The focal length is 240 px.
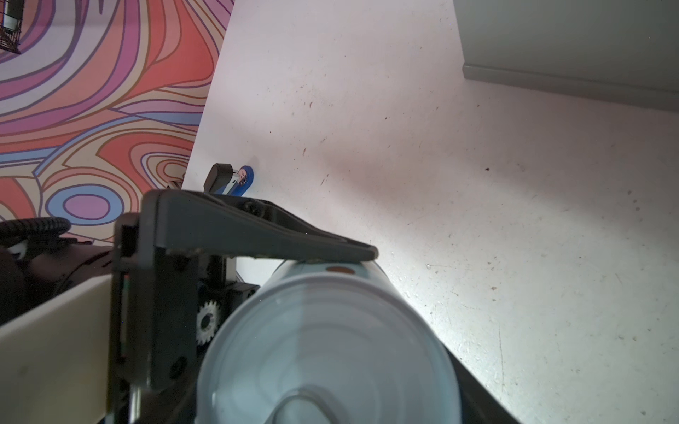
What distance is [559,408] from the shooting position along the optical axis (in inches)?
7.16

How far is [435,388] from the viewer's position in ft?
0.21

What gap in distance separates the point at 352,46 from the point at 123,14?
1.439 feet

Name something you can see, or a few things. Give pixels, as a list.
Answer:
- can (323, 349)

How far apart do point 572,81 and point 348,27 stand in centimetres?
24.9

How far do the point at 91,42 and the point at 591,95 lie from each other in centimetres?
68.8

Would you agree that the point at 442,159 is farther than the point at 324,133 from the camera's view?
No

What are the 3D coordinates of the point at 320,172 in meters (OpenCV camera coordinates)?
(-0.007, -0.050, 0.330)

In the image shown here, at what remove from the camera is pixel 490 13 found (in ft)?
0.49

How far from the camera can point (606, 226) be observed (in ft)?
0.57

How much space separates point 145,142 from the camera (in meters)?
0.54

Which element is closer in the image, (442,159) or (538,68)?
(538,68)

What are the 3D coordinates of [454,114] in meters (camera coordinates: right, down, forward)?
(0.127, -0.090, 0.235)

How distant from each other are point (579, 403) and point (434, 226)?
15.6 centimetres

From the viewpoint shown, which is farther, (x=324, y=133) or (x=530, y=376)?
(x=324, y=133)

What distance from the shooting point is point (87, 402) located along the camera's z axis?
0.09m

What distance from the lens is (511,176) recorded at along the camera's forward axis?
206 millimetres

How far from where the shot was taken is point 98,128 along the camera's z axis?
1.566 ft
